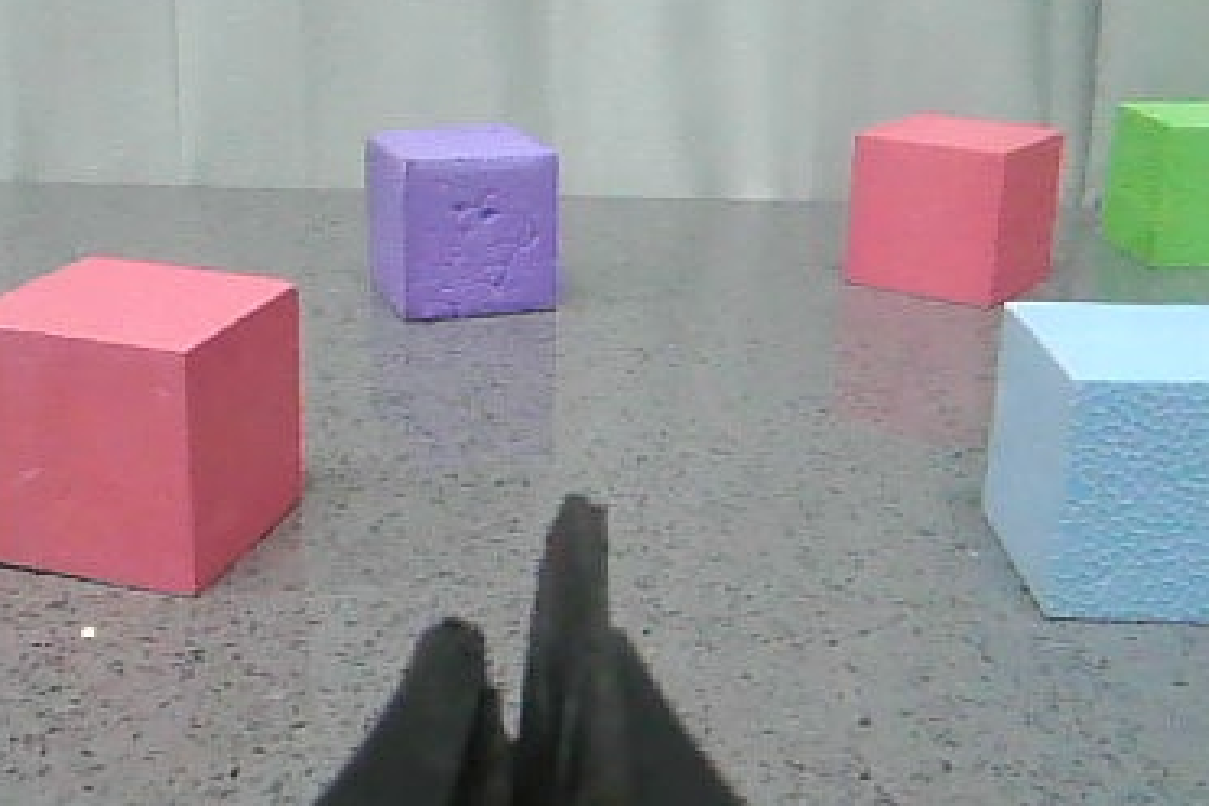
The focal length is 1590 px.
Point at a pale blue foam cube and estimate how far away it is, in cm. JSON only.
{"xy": [1165, 440], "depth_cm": 35.1}
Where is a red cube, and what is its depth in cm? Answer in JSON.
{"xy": [131, 391], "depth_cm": 35.6}
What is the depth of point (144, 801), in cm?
29.3
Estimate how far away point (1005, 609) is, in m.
0.371
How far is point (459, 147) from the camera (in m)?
0.582
